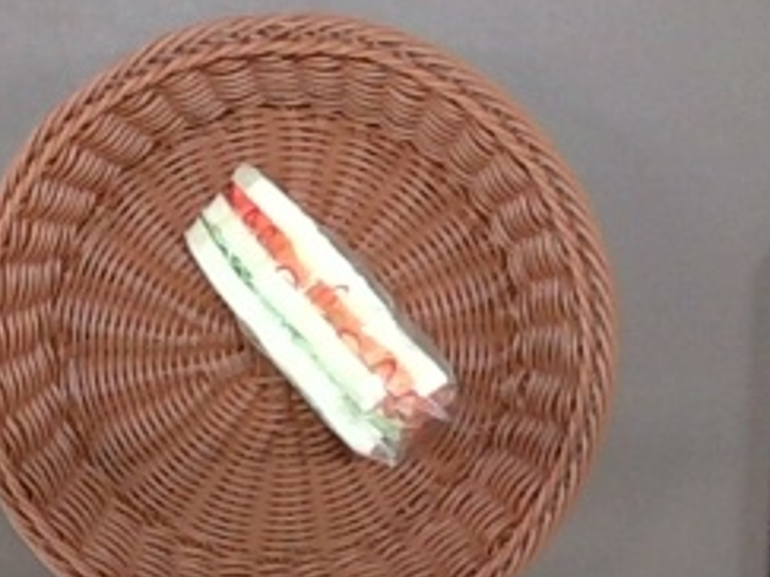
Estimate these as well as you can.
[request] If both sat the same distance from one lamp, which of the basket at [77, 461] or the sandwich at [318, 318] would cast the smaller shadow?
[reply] the sandwich
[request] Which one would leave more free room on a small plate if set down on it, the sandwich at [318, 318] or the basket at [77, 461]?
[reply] the sandwich
